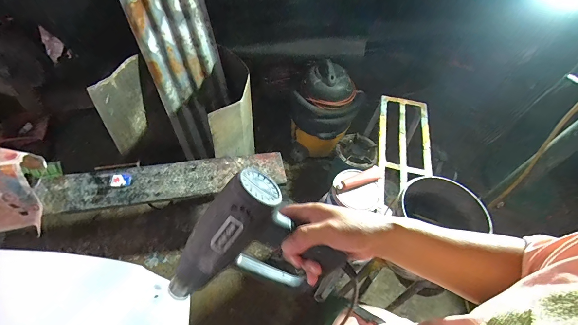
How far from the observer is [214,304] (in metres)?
1.292

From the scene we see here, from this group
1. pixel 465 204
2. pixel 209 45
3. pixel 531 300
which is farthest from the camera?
pixel 209 45

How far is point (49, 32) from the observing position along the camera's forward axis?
160.9 cm

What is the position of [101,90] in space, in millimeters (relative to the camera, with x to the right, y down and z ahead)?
(-784, -303, 1237)

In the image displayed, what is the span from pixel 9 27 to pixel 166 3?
953mm

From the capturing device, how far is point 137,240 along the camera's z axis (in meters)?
1.578

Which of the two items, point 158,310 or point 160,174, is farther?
point 160,174

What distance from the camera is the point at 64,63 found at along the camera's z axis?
1705 mm

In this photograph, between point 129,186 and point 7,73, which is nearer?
point 129,186

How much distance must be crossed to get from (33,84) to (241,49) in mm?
1280

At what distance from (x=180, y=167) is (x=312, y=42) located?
2.711ft

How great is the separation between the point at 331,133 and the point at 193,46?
0.816 meters

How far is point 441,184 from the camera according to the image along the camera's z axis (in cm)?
80.8

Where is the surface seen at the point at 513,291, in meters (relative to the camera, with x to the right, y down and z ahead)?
(0.225, 0.129, 0.295)

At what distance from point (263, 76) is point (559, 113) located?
1.211m

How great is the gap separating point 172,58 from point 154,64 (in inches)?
3.44

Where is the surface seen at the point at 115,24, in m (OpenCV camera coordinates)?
(-0.955, -0.760, 1.621)

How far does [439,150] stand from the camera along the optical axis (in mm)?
1549

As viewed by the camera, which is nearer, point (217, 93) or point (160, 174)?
point (160, 174)

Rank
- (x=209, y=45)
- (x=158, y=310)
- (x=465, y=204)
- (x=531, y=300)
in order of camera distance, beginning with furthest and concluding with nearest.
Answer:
(x=209, y=45)
(x=465, y=204)
(x=158, y=310)
(x=531, y=300)

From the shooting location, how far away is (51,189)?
1186mm

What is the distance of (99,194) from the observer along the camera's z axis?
1184 millimetres

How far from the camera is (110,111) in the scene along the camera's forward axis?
1.308 m
